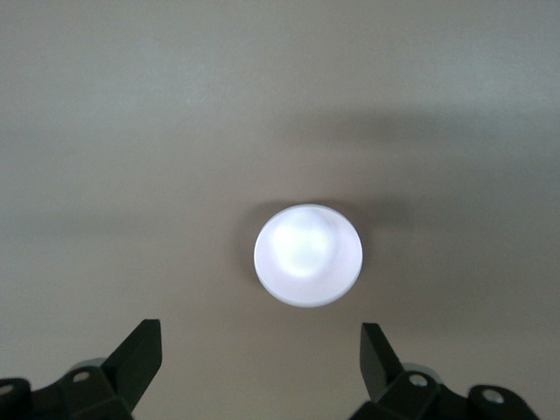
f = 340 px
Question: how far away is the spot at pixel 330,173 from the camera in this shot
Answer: Approx. 38.7 cm.

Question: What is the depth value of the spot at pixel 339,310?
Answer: Approx. 43.5 cm.

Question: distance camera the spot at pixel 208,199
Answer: Approx. 39.6 cm.

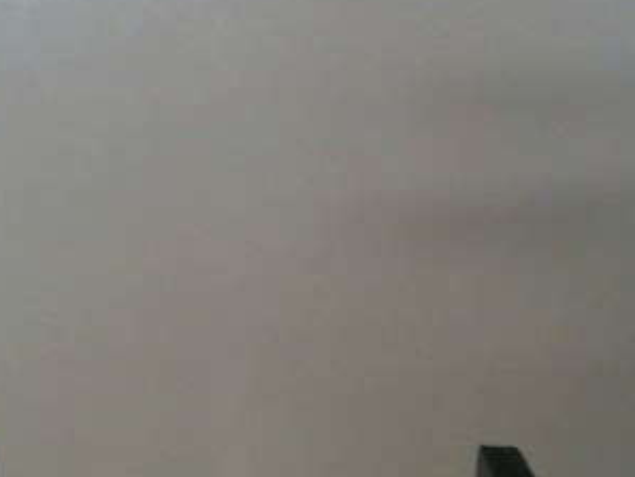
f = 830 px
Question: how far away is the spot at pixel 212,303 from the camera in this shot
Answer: Approx. 67.3 cm.

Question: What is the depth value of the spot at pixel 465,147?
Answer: Approx. 64.5 cm.

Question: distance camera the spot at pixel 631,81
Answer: Approx. 63.4 cm.

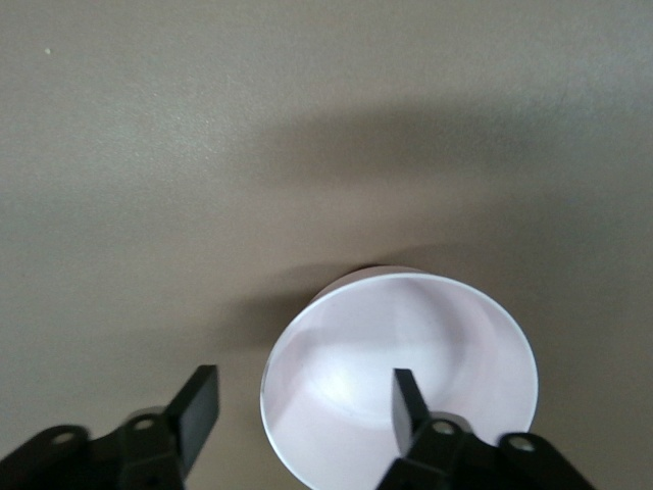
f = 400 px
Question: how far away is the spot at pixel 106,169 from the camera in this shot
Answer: Approx. 18.3 cm.

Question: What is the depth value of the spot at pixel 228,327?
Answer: Approx. 20.3 cm.

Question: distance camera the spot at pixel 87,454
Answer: Approx. 10.4 cm.

